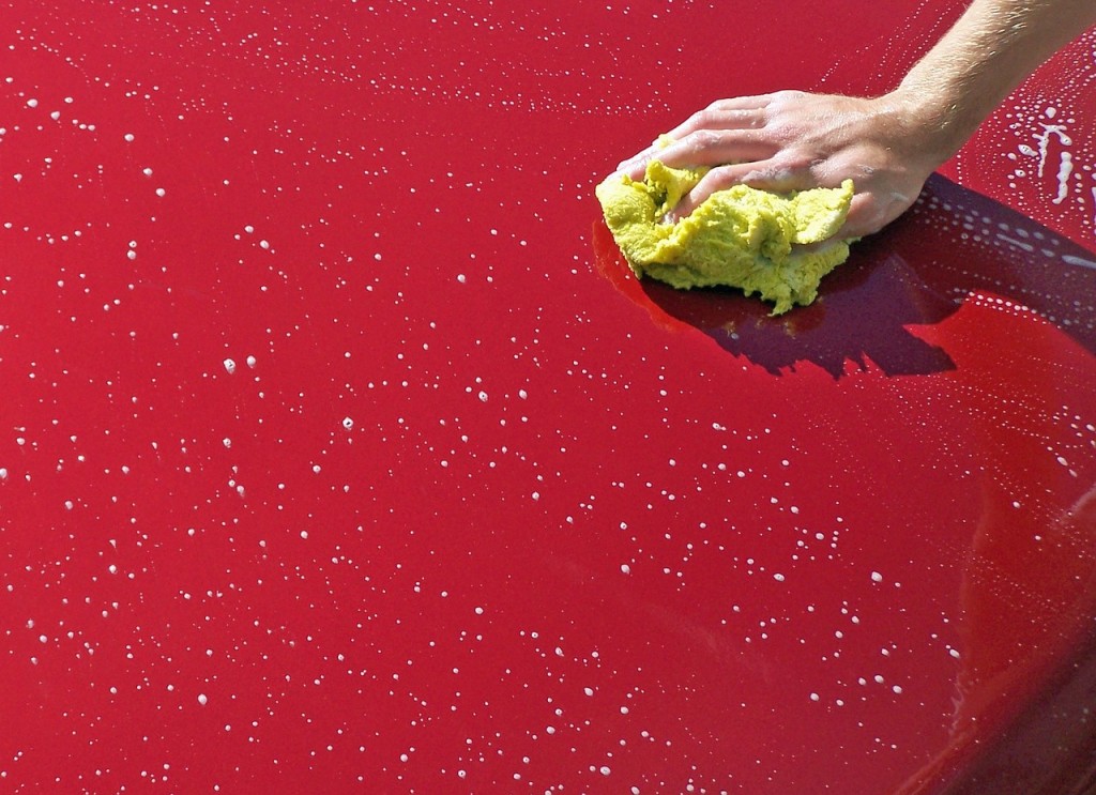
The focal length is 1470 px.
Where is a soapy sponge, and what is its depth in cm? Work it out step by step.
Position in the image: (728, 234)
Endpoints: (605, 215), (847, 251)
Apparent size = sqrt((847 - 605)^2 + (251 - 215)^2) = 245 px
Real size ≈ 13.0 cm
Distance = focal length * real size / apparent size = 1470 * 13.0 / 245 = 78.0 cm
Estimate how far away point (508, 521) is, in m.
0.71
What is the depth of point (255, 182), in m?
0.78
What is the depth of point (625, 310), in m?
0.78
